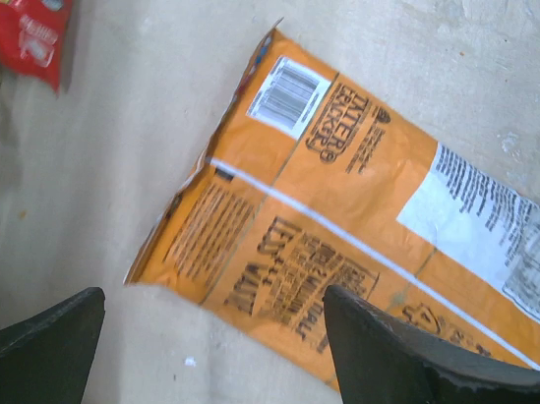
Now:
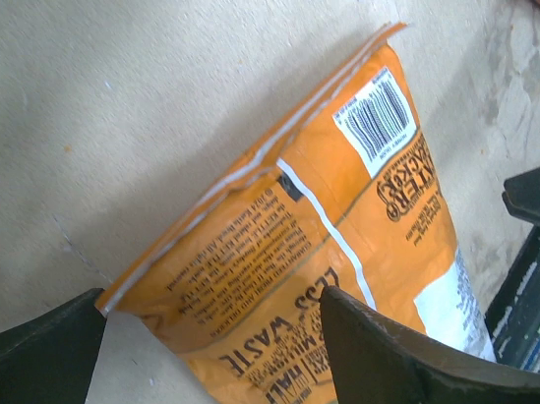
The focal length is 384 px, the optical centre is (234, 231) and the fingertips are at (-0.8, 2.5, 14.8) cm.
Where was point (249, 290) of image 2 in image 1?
[219, 250]
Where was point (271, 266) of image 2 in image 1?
[230, 230]
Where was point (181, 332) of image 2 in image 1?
[187, 289]
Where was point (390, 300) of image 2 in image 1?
[363, 226]
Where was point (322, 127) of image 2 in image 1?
[238, 124]
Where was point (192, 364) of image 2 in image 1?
[218, 312]
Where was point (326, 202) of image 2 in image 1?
[256, 173]
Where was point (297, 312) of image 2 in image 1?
[266, 256]
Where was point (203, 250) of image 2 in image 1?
[177, 234]
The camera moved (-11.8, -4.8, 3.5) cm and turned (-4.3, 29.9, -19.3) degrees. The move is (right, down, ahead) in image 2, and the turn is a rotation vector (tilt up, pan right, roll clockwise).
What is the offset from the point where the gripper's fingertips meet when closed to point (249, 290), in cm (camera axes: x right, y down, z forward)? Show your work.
In image 1: (219, 250)
Lens distortion: small
Without the rotation = (219, 250) rotated by (4.3, -29.9, 19.3) degrees = (-4, 176)
Parallax in x = -4 - 249 = -253 px
Pixels from centre = -4 - 234 = -238 px
Depth = (focal length * move right - pixels from centre * move ahead) / parallax = (384 * (-11.8) - (-238) * 3.5) / (-253) = (-4531.2 - (-833)) / (-253) = -3698.2 / (-253) = 14.6 cm
Right of the camera = (x - centre x) * depth / focal length = (249 - 234) * 14.6 / 384 = 0.6 cm
Down from the camera = (y - centre y) * depth / focal length = (290 - 231) * 14.6 / 384 = 2.2 cm
From the fingertips = (right, down, depth) - fingertips = (0.6, 2.2, 14.6) - (-0.8, 2.5, 14.8) = (1.4, -0.3, -0.2) cm
Between the fingers? yes
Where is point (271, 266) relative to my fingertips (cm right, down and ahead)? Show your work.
In image 1: (230, 230)
Lens distortion: small
Without the rotation = (230, 230) rotated by (4.3, -29.9, 19.3) degrees = (18, 159)
Parallax in x = 18 - 271 = -253 px
Pixels from centre = 18 - 234 = -216 px
Depth = (focal length * move right - pixels from centre * move ahead) / parallax = (384 * (-11.8) - (-216) * 3.5) / (-253) = (-4531.2 - (-756)) / (-253) = -3775.2 / (-253) = 14.9 cm
Right of the camera = (x - centre x) * depth / focal length = (271 - 234) * 14.9 / 384 = 1.4 cm
Down from the camera = (y - centre y) * depth / focal length = (266 - 231) * 14.9 / 384 = 1.4 cm
From the fingertips = (right, down, depth) - fingertips = (1.4, 1.4, 14.9) - (-0.8, 2.5, 14.8) = (2.2, -1.1, 0.1) cm
Between the fingers? maybe
